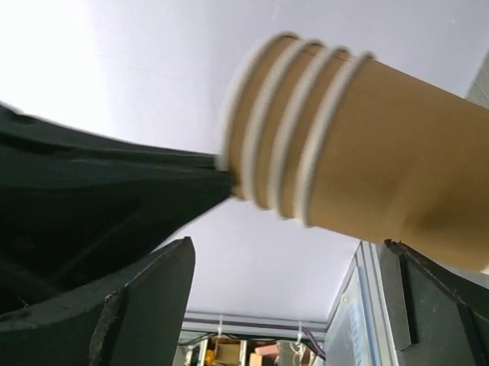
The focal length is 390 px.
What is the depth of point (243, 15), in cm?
36.2
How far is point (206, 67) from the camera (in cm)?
39.8
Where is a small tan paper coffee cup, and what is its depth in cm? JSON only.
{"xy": [343, 144], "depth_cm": 14.7}
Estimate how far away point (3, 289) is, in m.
0.134
